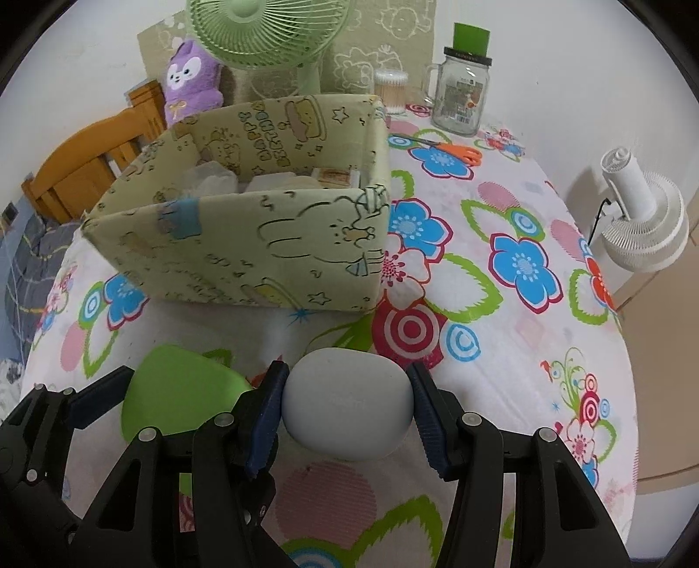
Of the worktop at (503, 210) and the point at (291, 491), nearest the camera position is the point at (291, 491).
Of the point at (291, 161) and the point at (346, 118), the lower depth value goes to the point at (346, 118).
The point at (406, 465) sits 5 inches from the camera.
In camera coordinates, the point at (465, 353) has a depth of 6 inches.
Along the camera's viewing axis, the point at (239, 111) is 7 inches out.
